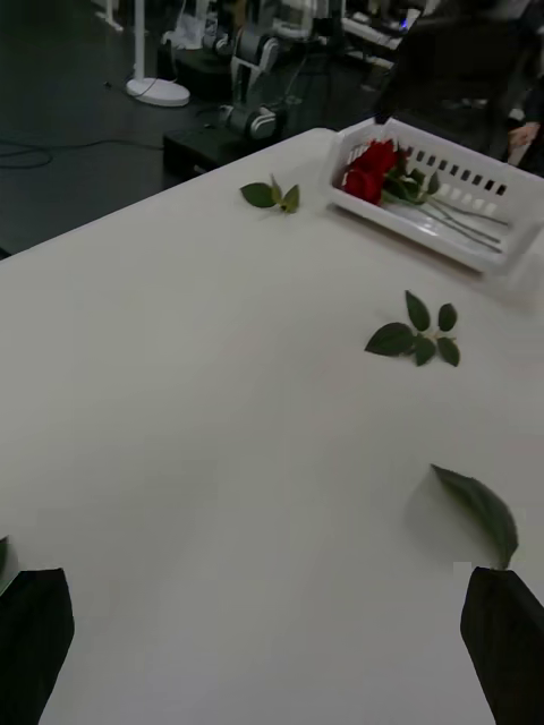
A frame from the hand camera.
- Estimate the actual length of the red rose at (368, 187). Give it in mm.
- 66 mm
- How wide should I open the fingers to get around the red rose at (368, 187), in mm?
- 47 mm
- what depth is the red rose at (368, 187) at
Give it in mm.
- 769 mm
